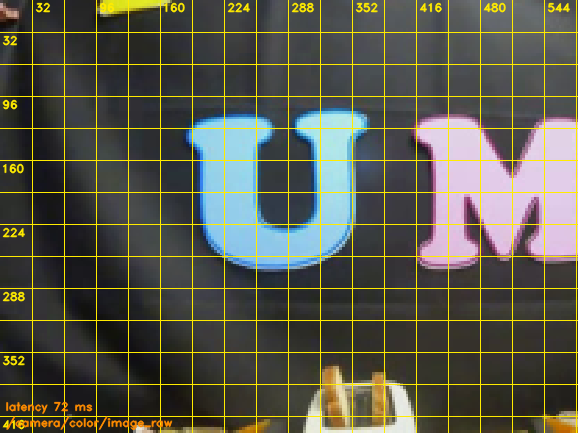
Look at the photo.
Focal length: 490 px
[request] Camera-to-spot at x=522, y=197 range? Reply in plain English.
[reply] I'd estimate 77.1 cm.
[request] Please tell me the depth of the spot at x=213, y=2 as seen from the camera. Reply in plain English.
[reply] Roughly 86.6 cm from the viewpoint.
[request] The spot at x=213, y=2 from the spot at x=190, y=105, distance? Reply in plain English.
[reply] Just about 24.9 cm.
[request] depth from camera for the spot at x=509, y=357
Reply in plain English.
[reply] The depth is 74.5 cm.
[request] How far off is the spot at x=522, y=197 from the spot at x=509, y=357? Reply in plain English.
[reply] My estimate is 32.7 cm.
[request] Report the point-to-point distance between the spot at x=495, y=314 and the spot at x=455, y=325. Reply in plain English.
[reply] That's roughly 7.4 cm.
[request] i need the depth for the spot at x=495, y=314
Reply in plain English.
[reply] 75.5 cm from the camera.
